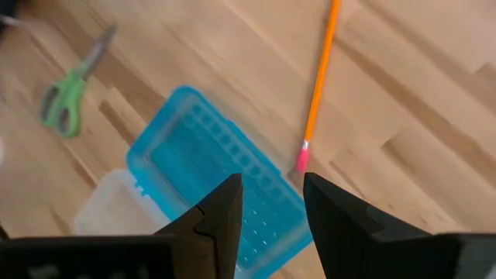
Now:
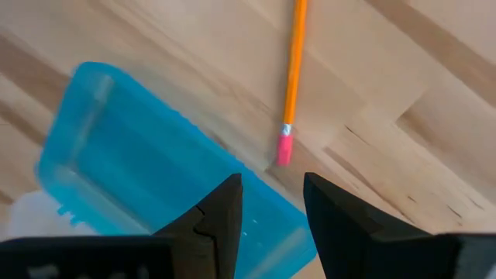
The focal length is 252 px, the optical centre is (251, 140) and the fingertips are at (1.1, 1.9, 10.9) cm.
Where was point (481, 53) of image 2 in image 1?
[436, 109]
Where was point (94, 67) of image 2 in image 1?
[185, 90]
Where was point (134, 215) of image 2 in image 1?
[181, 196]
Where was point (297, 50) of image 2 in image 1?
[317, 93]
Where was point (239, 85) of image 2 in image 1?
[275, 111]
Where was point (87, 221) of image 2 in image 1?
[150, 195]
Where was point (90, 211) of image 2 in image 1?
[153, 188]
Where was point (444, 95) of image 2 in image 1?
[413, 134]
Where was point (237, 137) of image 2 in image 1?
[269, 148]
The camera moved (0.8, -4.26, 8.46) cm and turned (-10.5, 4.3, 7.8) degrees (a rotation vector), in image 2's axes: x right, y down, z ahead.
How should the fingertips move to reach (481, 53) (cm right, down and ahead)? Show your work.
Same point in image 1: (436, 109)
Lens distortion: small
With the camera's turn undone = (436, 109) rotated by (10.5, -4.3, -7.8) degrees = (407, 39)
Disparity in x = 407 − 481 = -74 px
Pixels from centre = 407 − 251 = 156 px
Depth = (focal length × move right − pixels from centre × move ahead) / disparity = (252 × 0.8 − 156 × 8.46) / (-74) = (201.6 − 1319.76) / (-74) = -1118.16 / (-74) = 15.1 cm
Right of the camera ≈ 14.0 cm
Down from the camera ≈ -5.3 cm
Offset = (right, down, depth) − fingertips = (14.0, -5.3, 15.1) − (1.1, 1.9, 10.9) = (12.9, -7.2, 4.2) cm
Between the fingers? no
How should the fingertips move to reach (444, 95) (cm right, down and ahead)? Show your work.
Same point in image 1: (413, 134)
Lens distortion: small
With the camera's turn undone = (413, 134) rotated by (10.5, -4.3, -7.8) degrees = (386, 68)
Disparity in x = 386 − 444 = -58 px
Pixels from centre = 386 − 251 = 135 px
Depth = (focal length × move right − pixels from centre × move ahead) / disparity = (252 × 0.8 − 135 × 8.46) / (-58) = (201.6 − 1142.1) / (-58) = -940.5 / (-58) = 16.2 cm
Right of the camera ≈ 12.6 cm
Down from the camera ≈ -2.9 cm
Offset = (right, down, depth) − fingertips = (12.6, -2.9, 16.2) − (1.1, 1.9, 10.9) = (11.5, -4.8, 5.3) cm
Between the fingers? no
